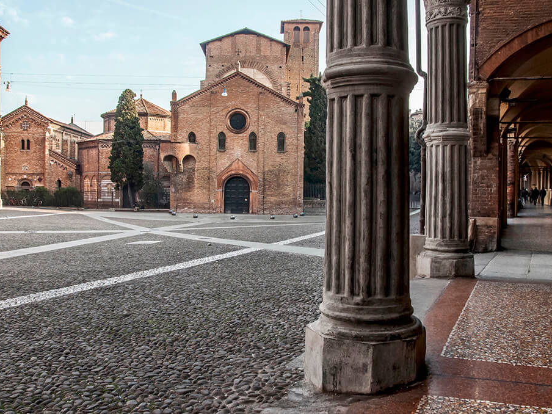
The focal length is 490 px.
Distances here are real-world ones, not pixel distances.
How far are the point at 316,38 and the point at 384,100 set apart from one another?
170 feet

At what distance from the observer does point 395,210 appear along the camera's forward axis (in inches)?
103

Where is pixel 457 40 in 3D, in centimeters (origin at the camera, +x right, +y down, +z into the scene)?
(211, -194, 571)

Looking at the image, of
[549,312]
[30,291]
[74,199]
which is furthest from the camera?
[74,199]

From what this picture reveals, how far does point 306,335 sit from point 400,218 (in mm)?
832

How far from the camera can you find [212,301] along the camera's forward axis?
16.2 feet

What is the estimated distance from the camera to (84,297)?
16.8 ft

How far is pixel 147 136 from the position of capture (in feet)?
132

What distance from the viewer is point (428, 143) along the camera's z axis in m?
5.92

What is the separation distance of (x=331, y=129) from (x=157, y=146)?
3824cm

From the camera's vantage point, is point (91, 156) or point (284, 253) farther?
point (91, 156)

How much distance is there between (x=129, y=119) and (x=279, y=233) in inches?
1019

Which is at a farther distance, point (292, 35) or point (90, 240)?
point (292, 35)

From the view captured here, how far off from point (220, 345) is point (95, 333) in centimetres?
104

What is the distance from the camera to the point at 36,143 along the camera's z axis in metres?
42.8

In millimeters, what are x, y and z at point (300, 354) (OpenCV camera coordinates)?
(163, 973, 3223)

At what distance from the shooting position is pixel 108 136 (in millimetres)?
42120

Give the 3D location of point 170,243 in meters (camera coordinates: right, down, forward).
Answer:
(-2.39, 0.82, 11.00)

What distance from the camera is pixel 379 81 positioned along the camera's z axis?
2.55 meters

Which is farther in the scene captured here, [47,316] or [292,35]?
[292,35]

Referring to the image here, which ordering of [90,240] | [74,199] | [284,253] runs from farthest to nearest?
1. [74,199]
2. [90,240]
3. [284,253]

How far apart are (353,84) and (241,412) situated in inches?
68.8

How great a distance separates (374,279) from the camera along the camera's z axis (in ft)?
8.53
